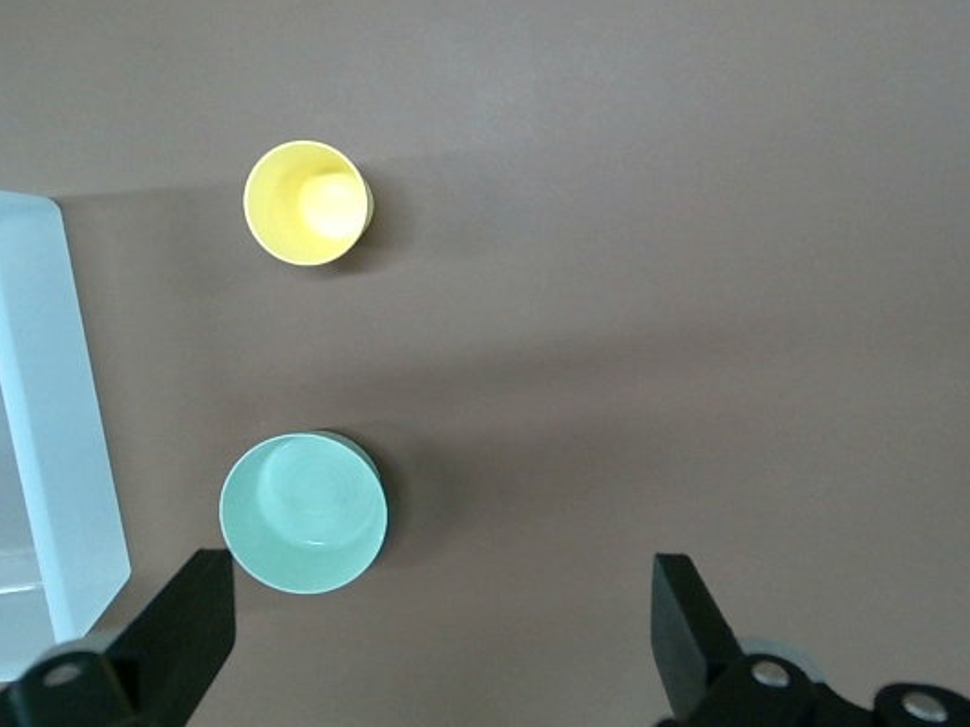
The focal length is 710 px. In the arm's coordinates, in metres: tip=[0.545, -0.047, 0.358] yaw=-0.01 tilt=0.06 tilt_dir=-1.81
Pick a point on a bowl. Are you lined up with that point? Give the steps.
Bowl: at (304, 510)
Where the gripper would land: (485, 306)
Offset right in the image ≈ -0.141 m
Offset up in the image ≈ -0.156 m
Image right, in the arm's axes = (cos(yaw), sin(yaw)) = (cos(-0.01), sin(-0.01)) = (1.000, -0.010)
Image up, in the arm's axes = (-sin(yaw), cos(yaw)) = (0.010, 1.000)
Move = offset right × image right + offset up × image up = -0.141 × (1.000, -0.010) + (-0.156) × (0.010, 1.000) = (-0.143, -0.155) m
Goal = tip + move = (0.545, -0.047) + (-0.143, -0.155) = (0.402, -0.202) m
Distance to move = √((-0.143)² + (-0.155)²) = 0.211 m
Lined up (within 0.02 m)? 0.211 ≥ 0.02, so no
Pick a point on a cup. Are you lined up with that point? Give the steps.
Cup: at (307, 203)
Where the gripper would land: (485, 306)
Offset right in the image ≈ -0.126 m
Offset up in the image ≈ 0.078 m
Image right, in the arm's axes = (cos(yaw), sin(yaw)) = (cos(-0.01), sin(-0.01)) = (1.000, -0.010)
Image up, in the arm's axes = (-sin(yaw), cos(yaw)) = (0.010, 1.000)
Move = offset right × image right + offset up × image up = -0.126 × (1.000, -0.010) + 0.078 × (0.010, 1.000) = (-0.125, 0.079) m
Goal = tip + move = (0.545, -0.047) + (-0.125, 0.079) = (0.420, 0.032) m
Distance to move = √((-0.125)² + 0.079²) = 0.148 m
Lined up (within 0.02 m)? 0.148 ≥ 0.02, so no
